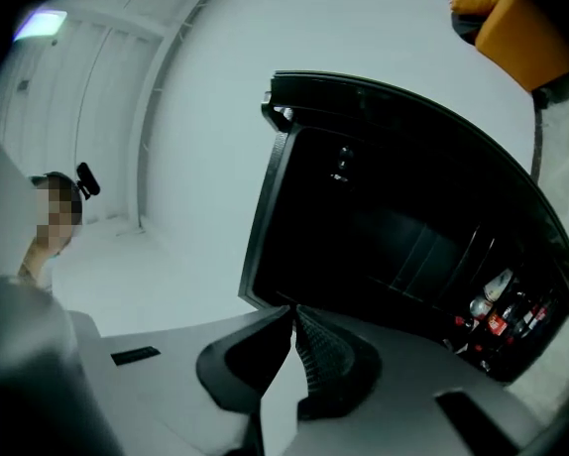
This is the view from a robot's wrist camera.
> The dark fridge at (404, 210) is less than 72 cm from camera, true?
yes
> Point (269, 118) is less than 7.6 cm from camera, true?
no
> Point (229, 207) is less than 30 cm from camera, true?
no
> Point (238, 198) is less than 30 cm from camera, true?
no
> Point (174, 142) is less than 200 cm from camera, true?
yes
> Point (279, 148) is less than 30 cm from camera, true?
yes
